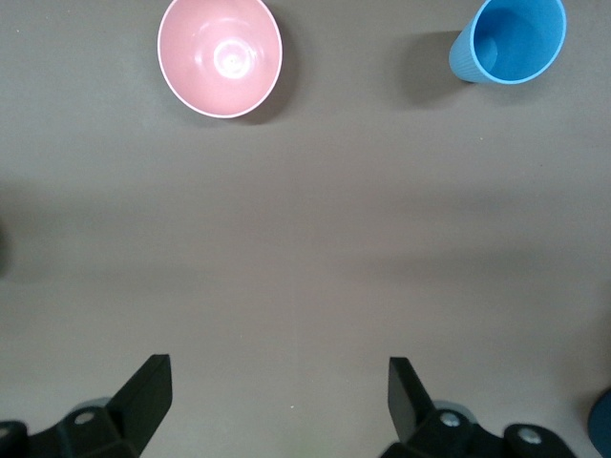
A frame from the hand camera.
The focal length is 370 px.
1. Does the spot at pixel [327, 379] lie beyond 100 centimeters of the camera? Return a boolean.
False
